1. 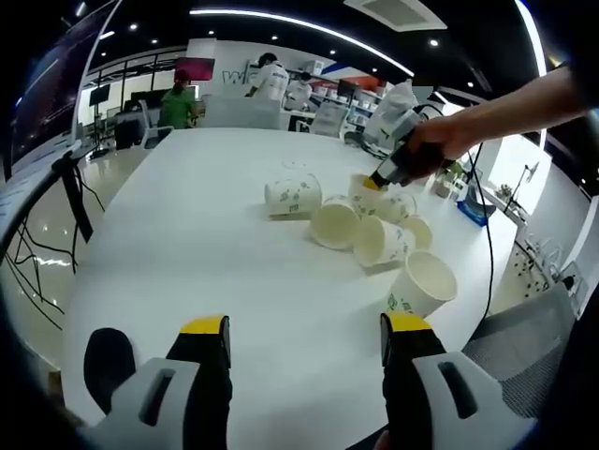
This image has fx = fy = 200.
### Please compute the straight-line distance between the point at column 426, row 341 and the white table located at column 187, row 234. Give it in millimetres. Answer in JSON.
{"result_mm": 310}

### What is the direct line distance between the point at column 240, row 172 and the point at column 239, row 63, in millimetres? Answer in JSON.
{"result_mm": 4646}

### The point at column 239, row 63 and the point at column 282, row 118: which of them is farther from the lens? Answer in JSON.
{"result": "point at column 239, row 63"}

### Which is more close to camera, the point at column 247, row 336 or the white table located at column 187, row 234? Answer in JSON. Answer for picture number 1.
{"result": "point at column 247, row 336"}

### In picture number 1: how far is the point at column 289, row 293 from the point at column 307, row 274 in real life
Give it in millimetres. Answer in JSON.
{"result_mm": 41}

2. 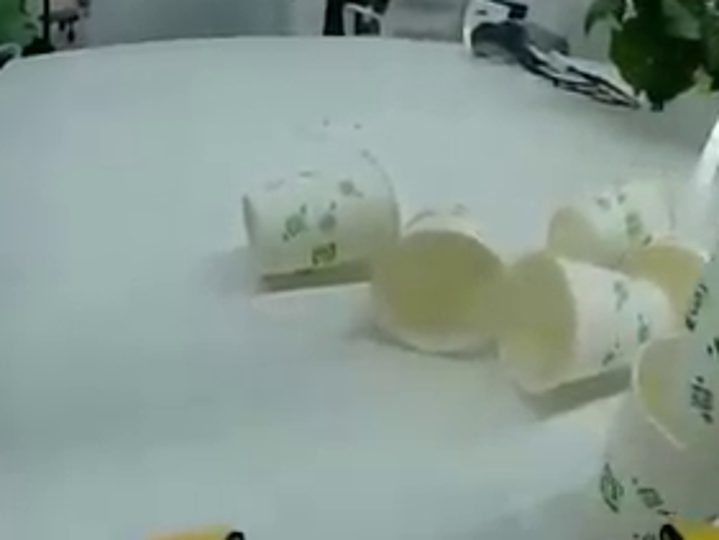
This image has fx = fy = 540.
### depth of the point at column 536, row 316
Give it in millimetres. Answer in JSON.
{"result_mm": 268}

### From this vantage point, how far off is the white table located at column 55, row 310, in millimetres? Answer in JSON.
{"result_mm": 301}

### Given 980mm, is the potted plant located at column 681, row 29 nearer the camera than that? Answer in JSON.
{"result": true}

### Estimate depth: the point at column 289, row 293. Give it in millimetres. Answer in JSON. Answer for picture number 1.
{"result_mm": 226}

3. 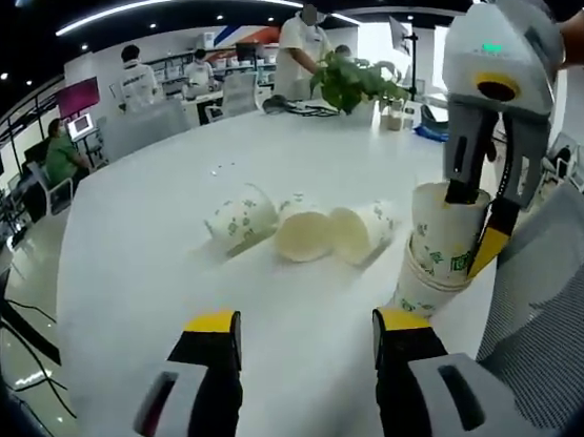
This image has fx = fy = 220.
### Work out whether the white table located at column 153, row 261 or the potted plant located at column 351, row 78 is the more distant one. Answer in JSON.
{"result": "potted plant"}

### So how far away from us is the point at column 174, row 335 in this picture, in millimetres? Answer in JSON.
{"result_mm": 204}

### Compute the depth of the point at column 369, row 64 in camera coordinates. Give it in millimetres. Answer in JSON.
{"result_mm": 657}

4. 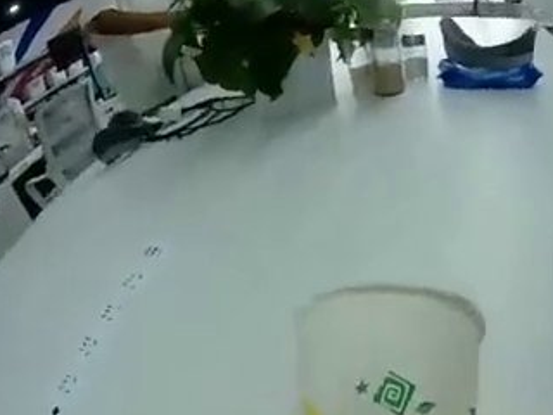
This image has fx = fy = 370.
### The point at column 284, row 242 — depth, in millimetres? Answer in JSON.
{"result_mm": 327}

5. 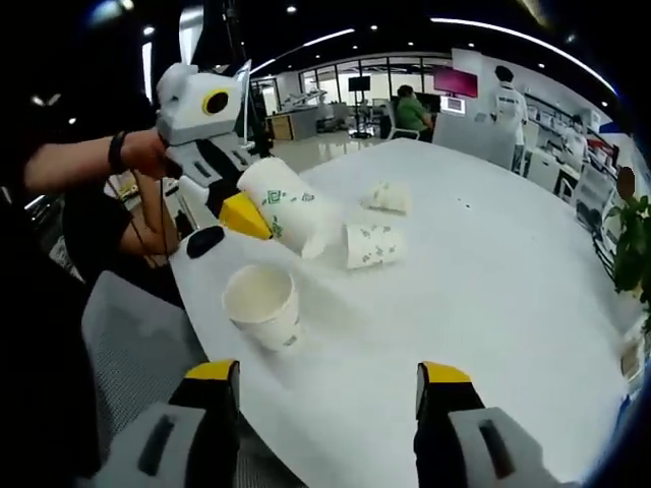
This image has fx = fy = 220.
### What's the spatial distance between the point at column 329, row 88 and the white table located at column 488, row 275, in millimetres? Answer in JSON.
{"result_mm": 6053}

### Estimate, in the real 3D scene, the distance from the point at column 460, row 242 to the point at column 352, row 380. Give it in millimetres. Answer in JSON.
{"result_mm": 316}

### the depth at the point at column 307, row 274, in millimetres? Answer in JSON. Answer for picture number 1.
{"result_mm": 257}

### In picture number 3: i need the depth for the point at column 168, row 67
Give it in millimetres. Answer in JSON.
{"result_mm": 3303}

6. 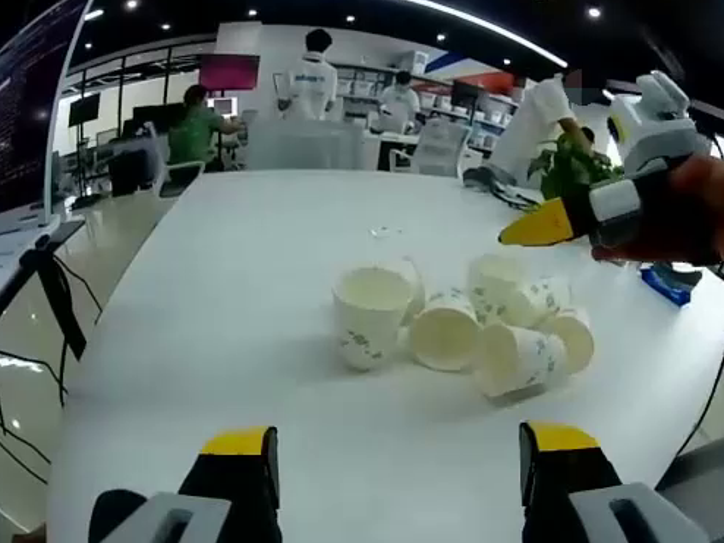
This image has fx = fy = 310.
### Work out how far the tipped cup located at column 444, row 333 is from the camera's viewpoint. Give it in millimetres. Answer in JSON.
{"result_mm": 291}

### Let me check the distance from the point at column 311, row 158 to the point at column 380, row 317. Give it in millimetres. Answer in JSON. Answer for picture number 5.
{"result_mm": 3392}

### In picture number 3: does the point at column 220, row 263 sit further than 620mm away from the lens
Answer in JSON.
{"result": false}

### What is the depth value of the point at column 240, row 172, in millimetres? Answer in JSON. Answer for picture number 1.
{"result_mm": 479}

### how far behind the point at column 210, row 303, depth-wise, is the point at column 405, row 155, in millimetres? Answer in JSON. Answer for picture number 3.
{"result_mm": 308}

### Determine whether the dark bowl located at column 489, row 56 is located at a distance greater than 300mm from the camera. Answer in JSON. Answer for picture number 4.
{"result": true}

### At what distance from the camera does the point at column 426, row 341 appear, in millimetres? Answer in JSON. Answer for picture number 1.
{"result_mm": 65}

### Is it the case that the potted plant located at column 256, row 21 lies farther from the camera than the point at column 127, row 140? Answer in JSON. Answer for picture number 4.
{"result": false}

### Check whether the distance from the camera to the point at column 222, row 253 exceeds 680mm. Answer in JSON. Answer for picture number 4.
{"result": false}

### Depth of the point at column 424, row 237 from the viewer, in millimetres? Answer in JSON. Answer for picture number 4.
{"result_mm": 274}

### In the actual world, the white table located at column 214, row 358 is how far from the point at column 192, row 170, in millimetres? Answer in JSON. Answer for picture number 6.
{"result_mm": 1949}

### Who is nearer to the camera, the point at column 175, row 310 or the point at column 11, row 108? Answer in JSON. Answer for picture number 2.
{"result": "point at column 175, row 310"}

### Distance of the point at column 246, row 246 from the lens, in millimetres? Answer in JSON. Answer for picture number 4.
{"result_mm": 344}

